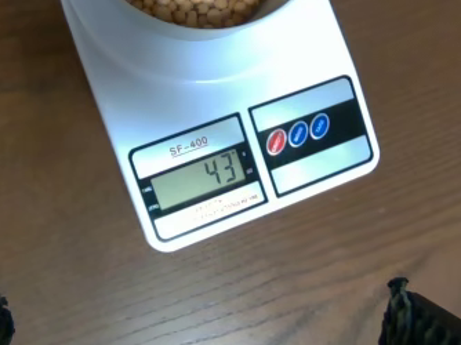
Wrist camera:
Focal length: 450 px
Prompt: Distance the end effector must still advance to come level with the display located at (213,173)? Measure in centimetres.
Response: Approx. 15.6cm.

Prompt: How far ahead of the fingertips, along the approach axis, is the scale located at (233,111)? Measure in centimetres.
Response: Approx. 17.3cm.

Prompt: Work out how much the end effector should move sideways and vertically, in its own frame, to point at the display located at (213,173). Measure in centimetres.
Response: Right: 0.8cm and down: 4.9cm.

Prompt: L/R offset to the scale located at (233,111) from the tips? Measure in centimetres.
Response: Right: 2.0cm.

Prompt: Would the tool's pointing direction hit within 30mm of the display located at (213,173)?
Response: No.

